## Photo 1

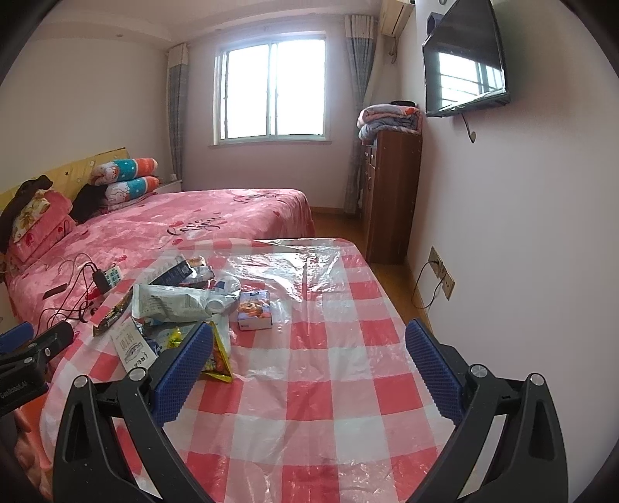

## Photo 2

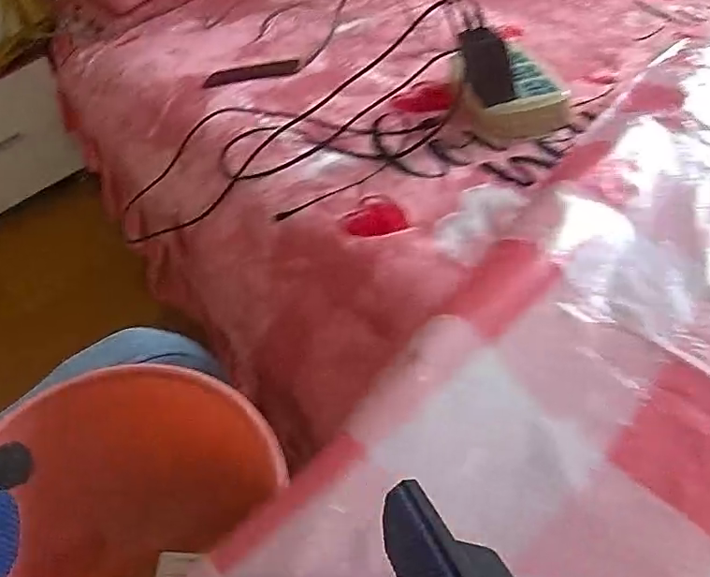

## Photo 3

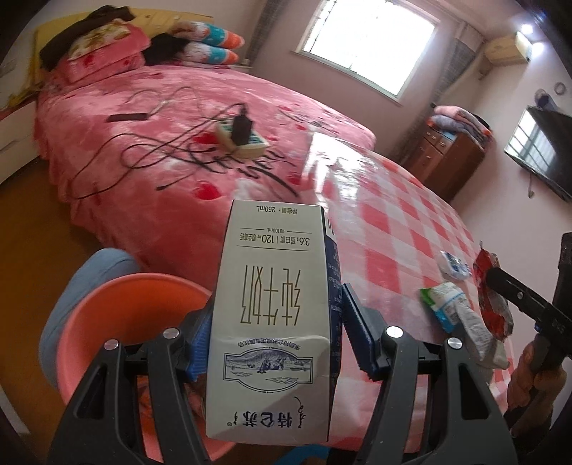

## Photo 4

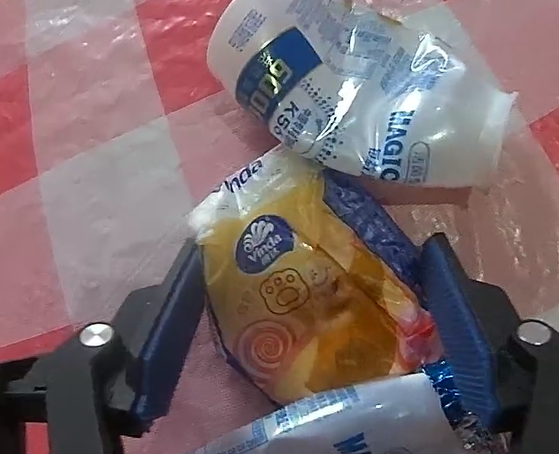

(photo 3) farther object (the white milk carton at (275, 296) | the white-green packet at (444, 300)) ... the white-green packet
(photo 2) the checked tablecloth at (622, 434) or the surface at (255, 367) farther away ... the surface at (255, 367)
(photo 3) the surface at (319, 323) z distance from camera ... 0.3 ft
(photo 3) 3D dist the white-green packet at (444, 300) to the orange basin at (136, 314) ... 1.3 ft
